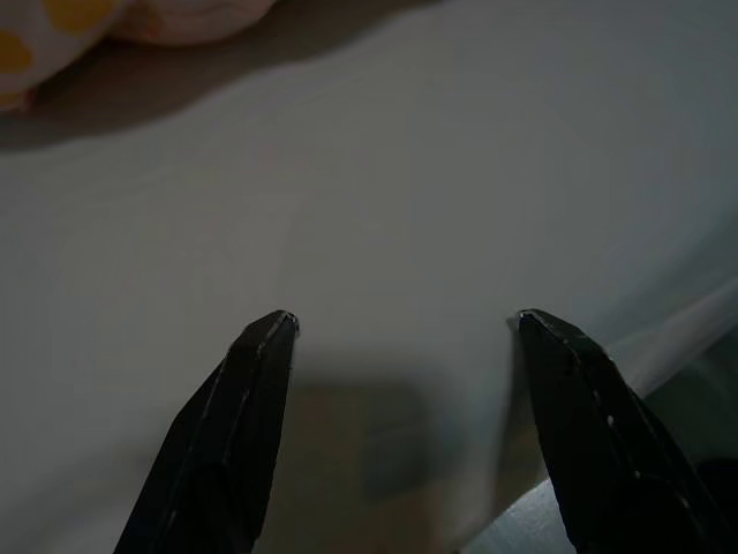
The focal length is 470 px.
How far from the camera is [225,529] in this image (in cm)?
7.2

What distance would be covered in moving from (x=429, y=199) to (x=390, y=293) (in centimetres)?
4.0

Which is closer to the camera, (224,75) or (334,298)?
(334,298)

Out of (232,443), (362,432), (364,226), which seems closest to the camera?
(232,443)

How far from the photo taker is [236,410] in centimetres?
7.5

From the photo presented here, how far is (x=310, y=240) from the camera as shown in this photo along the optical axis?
138 mm

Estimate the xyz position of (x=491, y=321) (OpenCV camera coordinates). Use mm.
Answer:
(29, 13, 116)

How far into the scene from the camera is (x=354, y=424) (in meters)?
0.107

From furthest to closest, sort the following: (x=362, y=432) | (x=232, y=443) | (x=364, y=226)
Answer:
(x=364, y=226)
(x=362, y=432)
(x=232, y=443)

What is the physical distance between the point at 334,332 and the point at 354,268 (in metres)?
0.023

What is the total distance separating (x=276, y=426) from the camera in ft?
0.300

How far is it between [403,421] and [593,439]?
45mm

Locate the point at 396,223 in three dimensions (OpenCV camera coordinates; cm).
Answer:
(0.6, -1.4, 14.2)

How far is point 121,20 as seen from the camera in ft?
0.519

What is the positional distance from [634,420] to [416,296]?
0.058 meters

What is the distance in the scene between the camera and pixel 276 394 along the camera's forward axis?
9.3cm

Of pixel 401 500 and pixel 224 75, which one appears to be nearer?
pixel 401 500

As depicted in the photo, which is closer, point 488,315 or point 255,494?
point 255,494

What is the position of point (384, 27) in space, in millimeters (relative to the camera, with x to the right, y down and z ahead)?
(4, -95, 186)

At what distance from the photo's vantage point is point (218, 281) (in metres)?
0.133

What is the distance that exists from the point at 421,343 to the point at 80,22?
0.141m

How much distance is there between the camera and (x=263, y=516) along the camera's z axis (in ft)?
0.270
